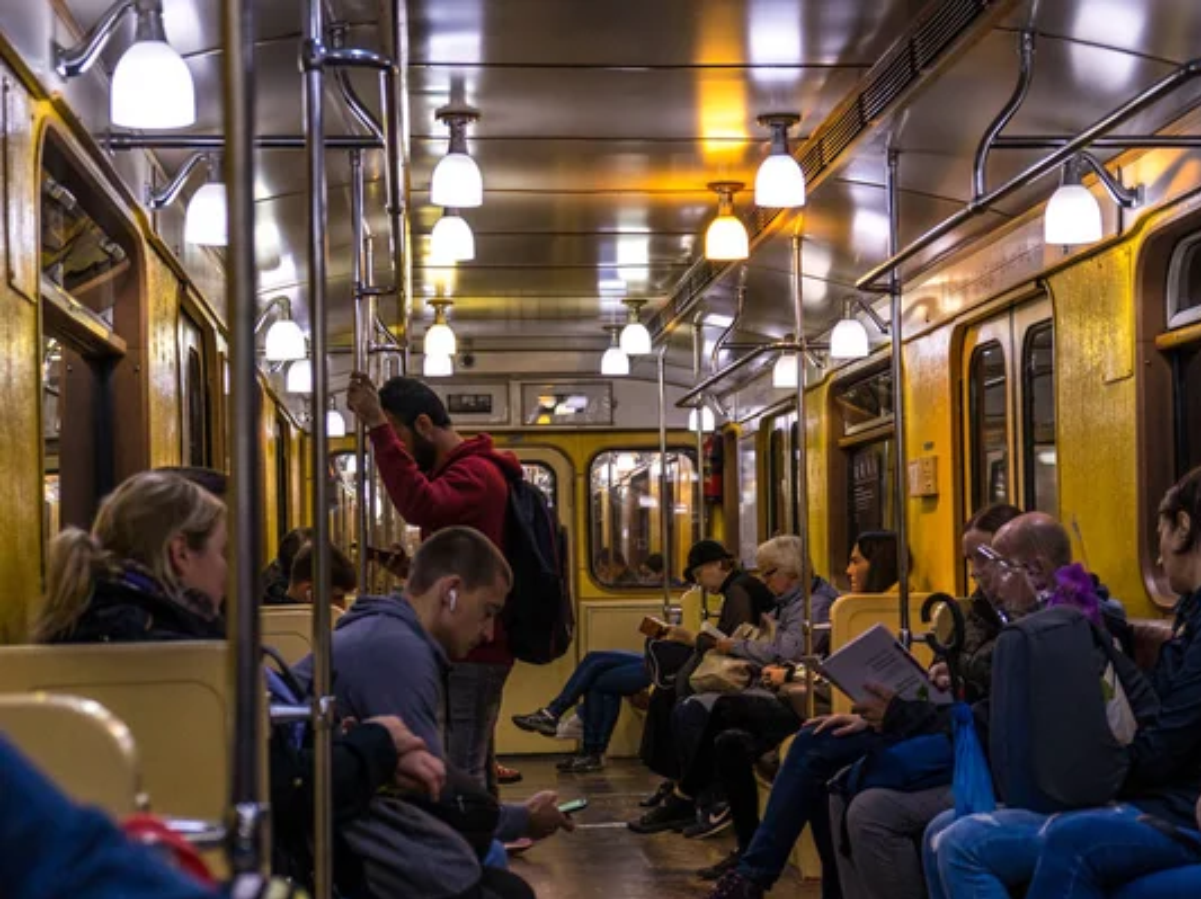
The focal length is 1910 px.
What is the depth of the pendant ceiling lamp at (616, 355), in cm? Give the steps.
Edge pixels: (615, 326), (611, 377)
True span ≈ 29.5 cm
Span in the image = √((615 − 611)² + (377 − 326)²) = 51 px
Distance from the camera = focal length × true span / span in the image = 1910 × 29.5 / 51 = 1104.8 cm
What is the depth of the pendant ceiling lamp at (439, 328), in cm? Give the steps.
Edge pixels: (440, 299), (440, 354)
True span ≈ 29.0 cm
Span in the image = 354 − 299 = 55 px
Distance from the camera = focal length × true span / span in the image = 1910 × 29.0 / 55 = 1007.1 cm
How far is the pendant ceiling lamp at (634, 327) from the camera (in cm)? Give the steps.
Edge pixels: (635, 299), (635, 356)
True span ≈ 30.8 cm
Span in the image = 356 − 299 = 57 px
Distance from the camera = focal length × true span / span in the image = 1910 × 30.8 / 57 = 1032.1 cm
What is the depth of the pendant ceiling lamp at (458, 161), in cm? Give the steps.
Edge pixels: (456, 105), (456, 209)
True span ≈ 32.0 cm
Span in the image = 209 − 105 = 104 px
Distance from the camera = focal length × true span / span in the image = 1910 × 32.0 / 104 = 587.7 cm
